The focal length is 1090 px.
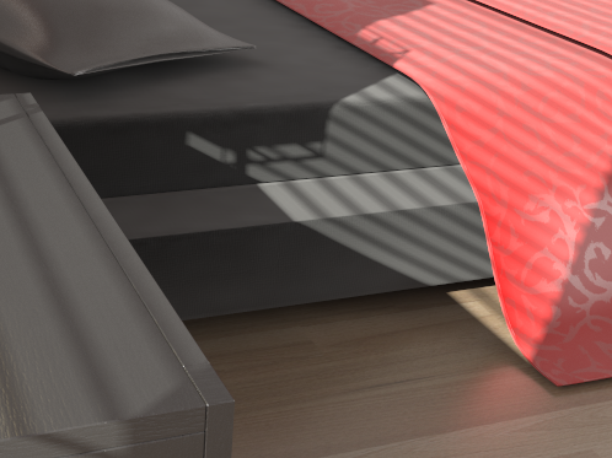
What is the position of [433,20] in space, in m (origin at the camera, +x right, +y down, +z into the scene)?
(0.26, -0.42, 2.20)

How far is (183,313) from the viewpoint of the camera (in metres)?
1.58

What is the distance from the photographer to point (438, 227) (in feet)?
5.57

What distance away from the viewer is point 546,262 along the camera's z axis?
171 centimetres

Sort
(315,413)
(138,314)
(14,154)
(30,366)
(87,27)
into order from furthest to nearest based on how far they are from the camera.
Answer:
(87,27) > (315,413) > (14,154) > (138,314) > (30,366)

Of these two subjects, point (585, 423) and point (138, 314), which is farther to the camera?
point (585, 423)

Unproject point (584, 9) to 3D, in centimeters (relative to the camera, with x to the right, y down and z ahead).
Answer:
(58, -46, 229)

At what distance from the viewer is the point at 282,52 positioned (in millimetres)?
2000

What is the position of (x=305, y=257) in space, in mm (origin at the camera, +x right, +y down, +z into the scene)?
(-1, 41, 1614)

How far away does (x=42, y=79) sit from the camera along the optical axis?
1736mm

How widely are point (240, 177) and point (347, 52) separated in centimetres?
44

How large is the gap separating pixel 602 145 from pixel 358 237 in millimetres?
483

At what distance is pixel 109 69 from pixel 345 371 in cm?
58

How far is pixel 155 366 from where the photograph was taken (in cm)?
76

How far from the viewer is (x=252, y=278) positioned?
5.22ft

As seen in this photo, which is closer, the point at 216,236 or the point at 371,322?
the point at 216,236

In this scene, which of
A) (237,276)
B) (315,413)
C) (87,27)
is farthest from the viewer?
(87,27)

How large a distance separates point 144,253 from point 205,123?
25 centimetres

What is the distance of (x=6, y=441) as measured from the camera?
0.67 metres

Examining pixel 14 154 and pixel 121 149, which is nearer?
pixel 14 154

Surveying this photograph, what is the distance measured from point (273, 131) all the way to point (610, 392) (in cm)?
63

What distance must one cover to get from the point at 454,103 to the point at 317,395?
56 centimetres

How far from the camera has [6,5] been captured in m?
1.71
